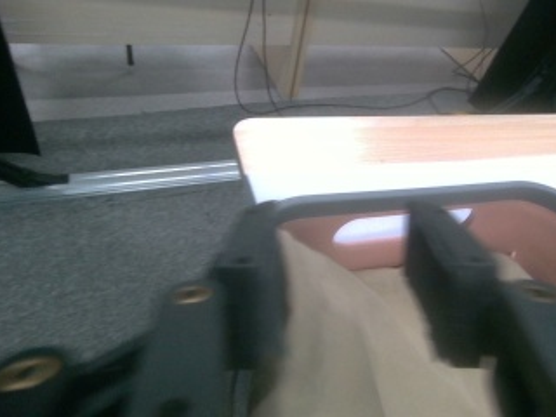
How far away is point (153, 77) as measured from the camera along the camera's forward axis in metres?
1.49

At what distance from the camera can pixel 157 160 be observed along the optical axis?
1.21m

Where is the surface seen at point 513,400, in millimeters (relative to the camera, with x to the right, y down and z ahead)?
(39, 32, 60)

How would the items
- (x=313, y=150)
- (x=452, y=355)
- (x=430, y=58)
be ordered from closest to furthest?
(x=452, y=355)
(x=313, y=150)
(x=430, y=58)

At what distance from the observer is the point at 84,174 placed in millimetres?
1123

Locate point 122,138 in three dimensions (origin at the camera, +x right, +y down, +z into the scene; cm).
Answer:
(-49.8, -22.7, 125.2)

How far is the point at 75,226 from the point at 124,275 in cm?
20.2

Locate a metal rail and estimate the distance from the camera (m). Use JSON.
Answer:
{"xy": [112, 178], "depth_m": 1.118}

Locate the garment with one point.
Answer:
(346,346)

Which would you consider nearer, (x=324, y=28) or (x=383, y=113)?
(x=324, y=28)

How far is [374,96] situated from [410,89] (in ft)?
0.77

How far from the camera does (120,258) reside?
38.17 inches

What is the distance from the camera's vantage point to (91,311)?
0.87m

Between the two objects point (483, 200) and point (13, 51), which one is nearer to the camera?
point (483, 200)

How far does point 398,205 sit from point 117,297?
86.6cm

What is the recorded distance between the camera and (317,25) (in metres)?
1.36

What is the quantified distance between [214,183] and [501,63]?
1.16 m

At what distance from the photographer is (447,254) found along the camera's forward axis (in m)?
0.08

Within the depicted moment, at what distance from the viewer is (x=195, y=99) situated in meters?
1.44
